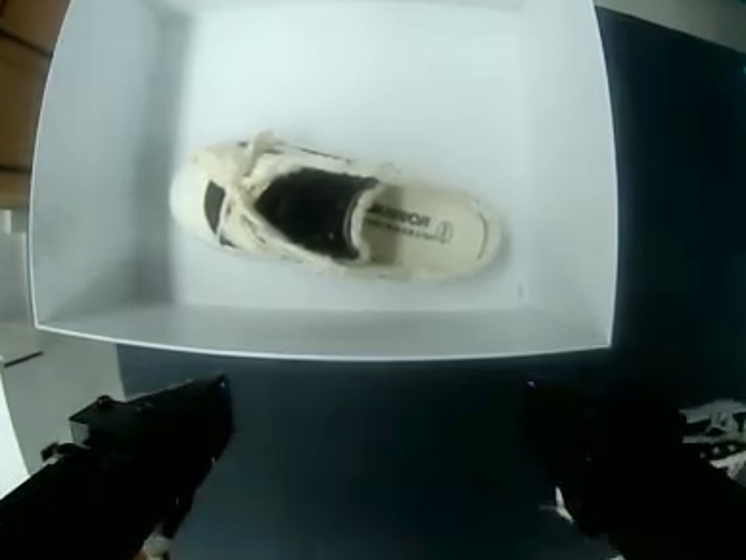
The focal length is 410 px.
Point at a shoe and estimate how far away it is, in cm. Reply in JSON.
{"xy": [271, 198], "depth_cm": 27.5}
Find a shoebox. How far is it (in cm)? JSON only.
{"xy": [321, 25], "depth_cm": 34.2}
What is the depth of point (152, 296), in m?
0.343
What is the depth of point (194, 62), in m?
0.342
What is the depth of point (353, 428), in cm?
34.5
